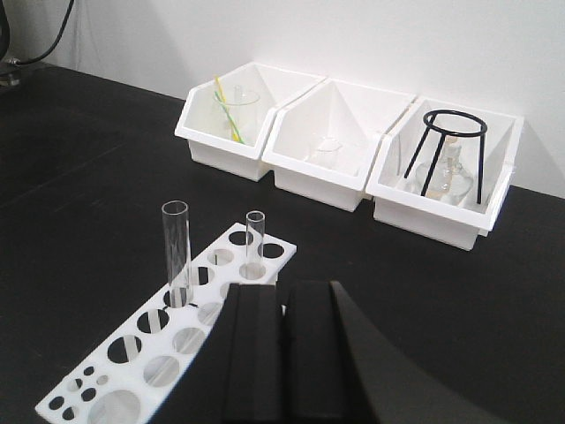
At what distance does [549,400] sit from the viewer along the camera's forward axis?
411 mm

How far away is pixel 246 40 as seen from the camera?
2.706 ft

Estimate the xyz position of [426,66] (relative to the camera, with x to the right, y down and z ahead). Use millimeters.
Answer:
(226, -207, 693)

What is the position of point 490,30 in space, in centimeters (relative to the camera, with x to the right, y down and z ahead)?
(29.6, -23.9, 63.0)

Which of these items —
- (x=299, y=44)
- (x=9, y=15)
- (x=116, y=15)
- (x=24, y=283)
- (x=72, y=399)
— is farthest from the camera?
(x=9, y=15)

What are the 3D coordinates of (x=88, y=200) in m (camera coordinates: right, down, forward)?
(-0.285, 0.004, 0.645)

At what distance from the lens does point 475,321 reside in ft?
1.611

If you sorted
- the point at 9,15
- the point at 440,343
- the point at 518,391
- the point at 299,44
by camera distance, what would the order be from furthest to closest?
1. the point at 9,15
2. the point at 299,44
3. the point at 440,343
4. the point at 518,391

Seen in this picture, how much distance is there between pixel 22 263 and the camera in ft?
1.720

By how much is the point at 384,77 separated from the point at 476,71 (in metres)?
0.140

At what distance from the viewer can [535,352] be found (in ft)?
1.510

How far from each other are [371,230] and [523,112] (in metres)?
0.293

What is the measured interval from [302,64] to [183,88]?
295mm

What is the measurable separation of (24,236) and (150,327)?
1.079ft

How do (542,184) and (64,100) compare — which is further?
(64,100)

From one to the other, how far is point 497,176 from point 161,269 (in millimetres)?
459

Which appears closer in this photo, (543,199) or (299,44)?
(543,199)

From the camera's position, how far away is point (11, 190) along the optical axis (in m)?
0.653

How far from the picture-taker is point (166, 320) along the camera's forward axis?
0.345m

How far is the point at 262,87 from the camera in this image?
834 millimetres

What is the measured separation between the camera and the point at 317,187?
0.628m

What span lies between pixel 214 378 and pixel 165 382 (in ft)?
0.803

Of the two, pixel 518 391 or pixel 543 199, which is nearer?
pixel 518 391
